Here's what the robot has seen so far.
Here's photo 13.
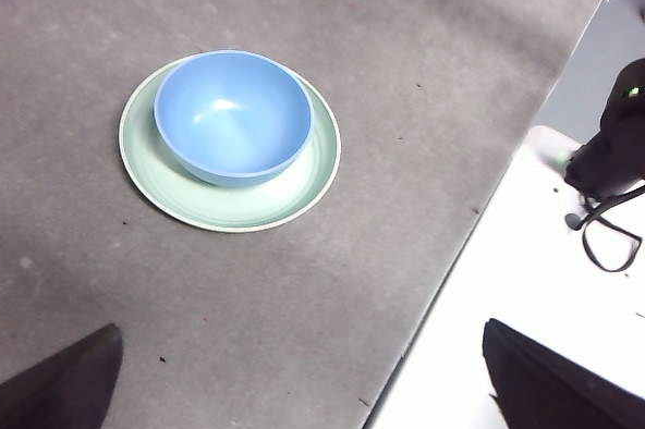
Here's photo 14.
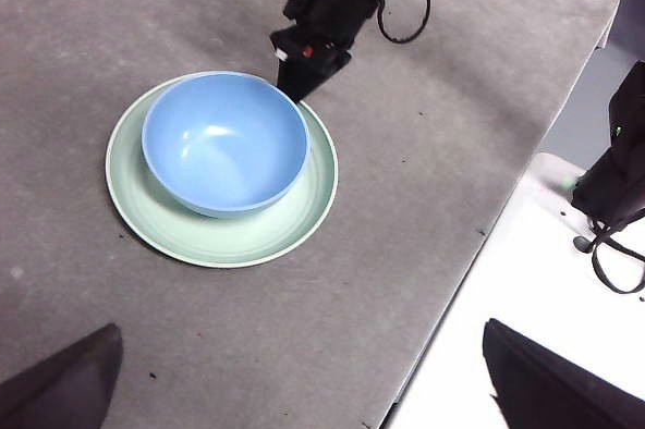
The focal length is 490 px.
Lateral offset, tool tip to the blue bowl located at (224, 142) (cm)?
Best guess: 8 centimeters left.
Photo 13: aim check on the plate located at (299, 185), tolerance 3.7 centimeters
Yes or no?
no
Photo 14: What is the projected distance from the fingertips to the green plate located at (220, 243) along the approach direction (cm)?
Roughly 28 centimeters ahead of the tips.
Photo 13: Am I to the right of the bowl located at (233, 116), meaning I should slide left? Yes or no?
yes
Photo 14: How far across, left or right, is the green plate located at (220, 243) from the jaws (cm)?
7 centimeters left, more or less.
